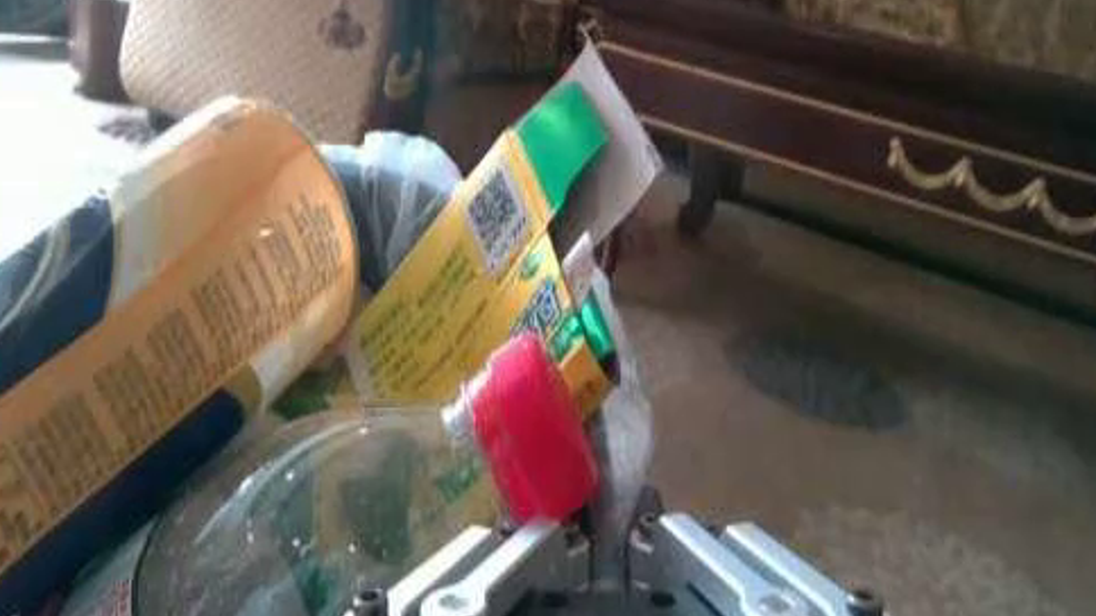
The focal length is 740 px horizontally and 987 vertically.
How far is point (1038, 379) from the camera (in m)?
1.701
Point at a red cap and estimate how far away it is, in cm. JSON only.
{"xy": [535, 431], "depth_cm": 16.1}
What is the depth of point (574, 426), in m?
0.167
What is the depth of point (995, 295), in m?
2.258
